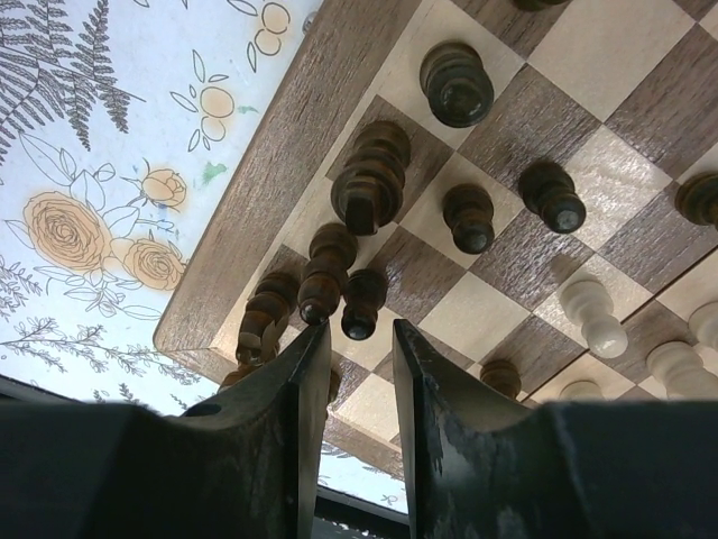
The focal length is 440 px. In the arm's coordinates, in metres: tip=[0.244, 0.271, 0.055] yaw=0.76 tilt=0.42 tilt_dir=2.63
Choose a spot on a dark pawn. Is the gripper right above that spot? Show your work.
Dark pawn: pixel (361, 303)
Where the gripper would land: (358, 331)
Error right in the image ≈ 0.001 m
Error up in the image ≈ 0.010 m
Image right, in the arm's axes = (cos(yaw), sin(yaw)) = (cos(0.76), sin(0.76)) = (0.725, 0.689)
Image up, in the arm's axes = (-sin(yaw), cos(yaw)) = (-0.689, 0.725)
Move = error right · image right + error up · image up = 0.001 · (0.725, 0.689) + 0.010 · (-0.689, 0.725) = (-0.006, 0.008) m
Goal = tip + move = (0.244, 0.271) + (-0.006, 0.008) = (0.238, 0.279) m
Distance to move = √((-0.006)² + 0.008²) = 0.010 m
Lined up (within 0.02 m)? 0.010 < 0.02, so yes
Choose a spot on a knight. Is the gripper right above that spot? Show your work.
Knight: pixel (368, 176)
Where the gripper would land: (358, 331)
Error right in the image ≈ 0.007 m
Error up in the image ≈ 0.060 m
Image right, in the arm's axes = (cos(yaw), sin(yaw)) = (cos(0.76), sin(0.76)) = (0.725, 0.689)
Image up, in the arm's axes = (-sin(yaw), cos(yaw)) = (-0.689, 0.725)
Move = error right · image right + error up · image up = 0.007 · (0.725, 0.689) + 0.060 · (-0.689, 0.725) = (-0.036, 0.048) m
Goal = tip + move = (0.244, 0.271) + (-0.036, 0.048) = (0.208, 0.319) m
Distance to move = √((-0.036)² + 0.048²) = 0.060 m
Lined up (within 0.02 m)? 0.060 ≥ 0.02, so no
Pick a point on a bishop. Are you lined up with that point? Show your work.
Bishop: pixel (325, 270)
Where the gripper would land: (358, 331)
Error right in the image ≈ -0.008 m
Error up in the image ≈ 0.027 m
Image right, in the arm's axes = (cos(yaw), sin(yaw)) = (cos(0.76), sin(0.76)) = (0.725, 0.689)
Image up, in the arm's axes = (-sin(yaw), cos(yaw)) = (-0.689, 0.725)
Move = error right · image right + error up · image up = -0.008 · (0.725, 0.689) + 0.027 · (-0.689, 0.725) = (-0.024, 0.014) m
Goal = tip + move = (0.244, 0.271) + (-0.024, 0.014) = (0.220, 0.285) m
Distance to move = √((-0.024)² + 0.014²) = 0.028 m
Lined up (within 0.02 m)? 0.028 ≥ 0.02, so no
